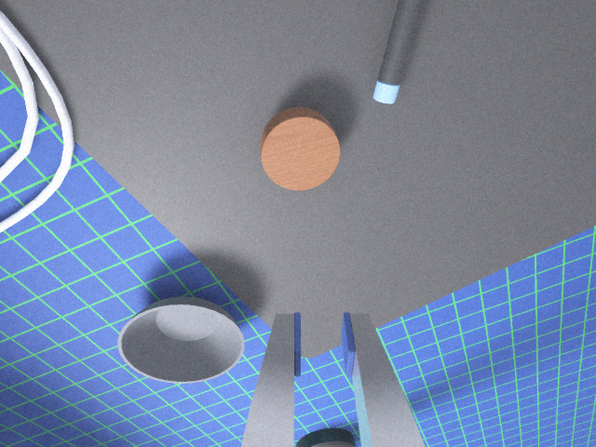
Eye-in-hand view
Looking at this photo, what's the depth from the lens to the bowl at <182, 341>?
The camera is 38.8 cm from the bowl at <182, 341>.

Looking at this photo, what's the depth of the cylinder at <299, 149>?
The camera is 26.2 cm from the cylinder at <299, 149>.

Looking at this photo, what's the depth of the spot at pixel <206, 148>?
The camera is 27.6 cm from the spot at pixel <206, 148>.

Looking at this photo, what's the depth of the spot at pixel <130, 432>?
The camera is 48.1 cm from the spot at pixel <130, 432>.

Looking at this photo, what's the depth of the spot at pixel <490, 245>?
The camera is 36.7 cm from the spot at pixel <490, 245>.

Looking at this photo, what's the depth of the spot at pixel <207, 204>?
The camera is 30.2 cm from the spot at pixel <207, 204>.

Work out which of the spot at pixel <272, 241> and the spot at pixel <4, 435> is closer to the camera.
That's the spot at pixel <272, 241>.

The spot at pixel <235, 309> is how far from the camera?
The spot at pixel <235, 309> sits about 37.7 cm away.

